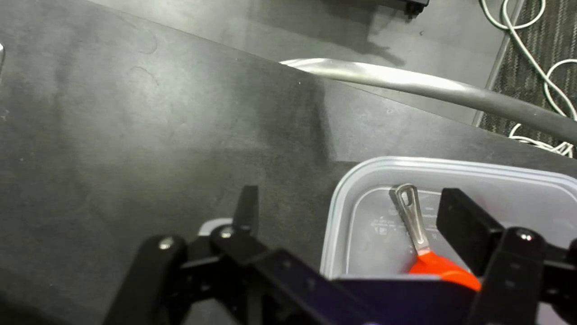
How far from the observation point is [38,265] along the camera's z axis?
317 mm

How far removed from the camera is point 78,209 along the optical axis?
1.026 ft

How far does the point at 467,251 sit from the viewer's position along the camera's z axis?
0.135 m

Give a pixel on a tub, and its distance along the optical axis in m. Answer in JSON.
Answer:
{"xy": [382, 243], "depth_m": 0.304}

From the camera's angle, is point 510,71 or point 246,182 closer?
point 246,182

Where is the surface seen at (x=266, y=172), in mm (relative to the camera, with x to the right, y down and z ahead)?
(-21, 9, 304)

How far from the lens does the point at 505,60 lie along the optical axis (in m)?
1.120

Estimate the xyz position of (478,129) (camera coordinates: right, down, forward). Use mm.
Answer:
(169, -30, 295)

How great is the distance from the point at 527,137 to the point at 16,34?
4.415 feet

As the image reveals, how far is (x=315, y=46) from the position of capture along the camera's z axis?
1.144m

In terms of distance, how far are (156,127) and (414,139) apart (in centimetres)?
23.6

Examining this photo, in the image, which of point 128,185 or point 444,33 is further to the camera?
point 444,33

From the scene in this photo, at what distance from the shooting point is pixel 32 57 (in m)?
0.306

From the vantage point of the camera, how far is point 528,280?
0.281 feet

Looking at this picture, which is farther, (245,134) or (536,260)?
(245,134)

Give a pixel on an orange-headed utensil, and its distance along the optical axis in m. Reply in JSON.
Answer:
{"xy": [429, 262], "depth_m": 0.293}

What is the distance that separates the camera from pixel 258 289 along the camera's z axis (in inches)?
3.56

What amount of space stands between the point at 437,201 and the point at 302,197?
0.122 m

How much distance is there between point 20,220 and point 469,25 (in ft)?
4.213

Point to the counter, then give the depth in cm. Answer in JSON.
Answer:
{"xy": [171, 104], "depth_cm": 30.3}
